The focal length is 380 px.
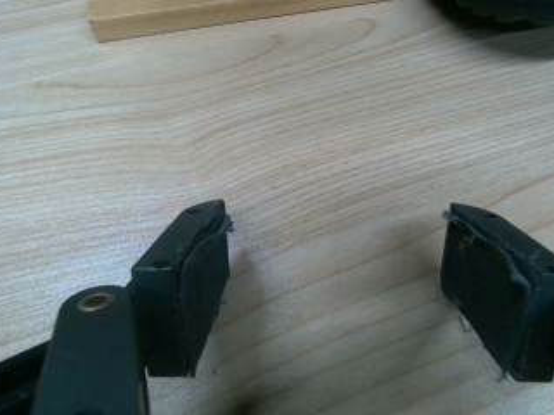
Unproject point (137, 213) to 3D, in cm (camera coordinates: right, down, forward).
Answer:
(-4.4, 0.2, 12.2)

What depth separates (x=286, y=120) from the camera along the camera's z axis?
0.456ft

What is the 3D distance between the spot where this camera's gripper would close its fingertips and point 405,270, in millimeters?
25

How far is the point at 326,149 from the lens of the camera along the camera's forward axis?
0.132 meters

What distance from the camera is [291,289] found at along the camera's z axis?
10.9cm

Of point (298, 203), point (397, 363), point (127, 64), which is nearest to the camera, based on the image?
point (397, 363)

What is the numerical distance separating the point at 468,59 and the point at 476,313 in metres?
0.120

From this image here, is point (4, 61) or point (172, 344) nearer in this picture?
point (172, 344)

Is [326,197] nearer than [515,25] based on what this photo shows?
Yes

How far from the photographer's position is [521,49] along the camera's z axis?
15.4 centimetres

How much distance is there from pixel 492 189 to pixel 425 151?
0.084 feet

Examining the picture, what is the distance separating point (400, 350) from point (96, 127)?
127mm

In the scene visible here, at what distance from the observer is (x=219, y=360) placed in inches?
3.95

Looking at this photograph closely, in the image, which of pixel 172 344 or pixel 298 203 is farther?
pixel 298 203

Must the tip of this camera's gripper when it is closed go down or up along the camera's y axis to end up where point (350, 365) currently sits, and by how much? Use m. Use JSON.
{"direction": "down", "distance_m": 0.034}

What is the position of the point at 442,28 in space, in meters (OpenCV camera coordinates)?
(0.074, -0.080, 0.162)

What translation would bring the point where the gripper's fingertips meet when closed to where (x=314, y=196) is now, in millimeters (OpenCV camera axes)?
(-4, -11, 10)

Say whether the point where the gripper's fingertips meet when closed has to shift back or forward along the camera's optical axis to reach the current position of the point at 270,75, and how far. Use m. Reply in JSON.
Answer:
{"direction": "forward", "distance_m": 0.038}

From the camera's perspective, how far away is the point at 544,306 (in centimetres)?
6.1

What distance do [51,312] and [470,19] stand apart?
0.198m

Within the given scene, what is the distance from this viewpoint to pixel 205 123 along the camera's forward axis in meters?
0.140

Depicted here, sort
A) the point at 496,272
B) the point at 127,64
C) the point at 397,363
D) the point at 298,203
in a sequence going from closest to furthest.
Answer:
the point at 496,272
the point at 397,363
the point at 298,203
the point at 127,64

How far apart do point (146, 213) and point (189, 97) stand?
5.1cm

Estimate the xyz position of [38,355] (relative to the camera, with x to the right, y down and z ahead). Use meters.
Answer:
(-0.039, 0.024, 0.064)

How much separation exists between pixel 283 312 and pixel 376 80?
9.8 centimetres

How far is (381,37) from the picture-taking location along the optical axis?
0.526ft

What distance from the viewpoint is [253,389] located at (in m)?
0.097
